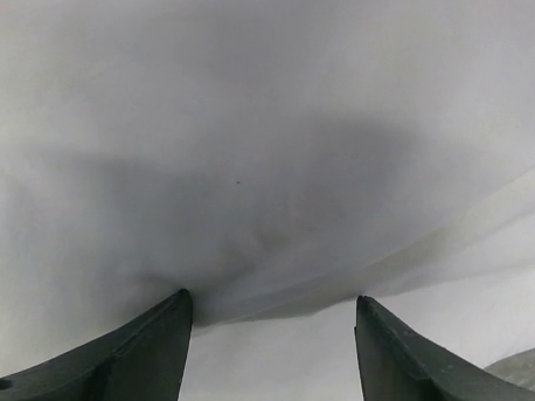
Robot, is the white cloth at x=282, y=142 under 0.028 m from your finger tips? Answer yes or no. No.
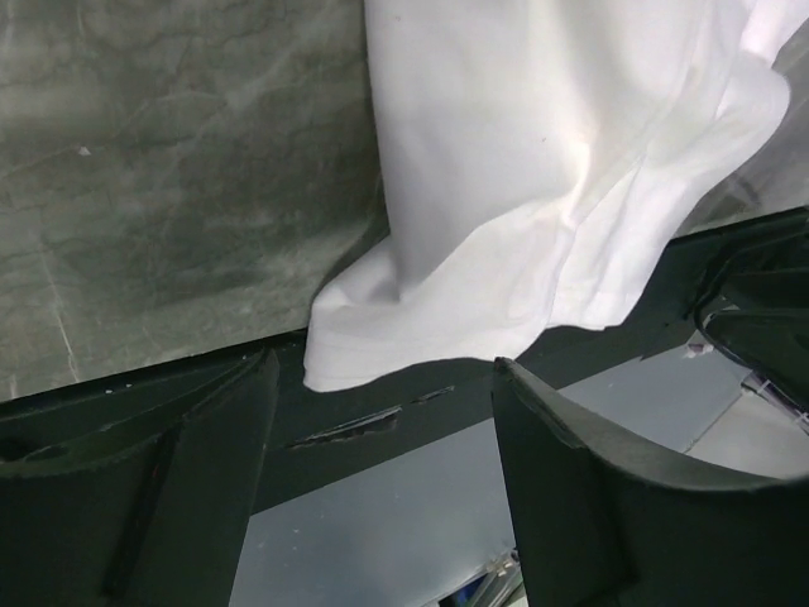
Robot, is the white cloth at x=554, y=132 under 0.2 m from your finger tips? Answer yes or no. Yes.
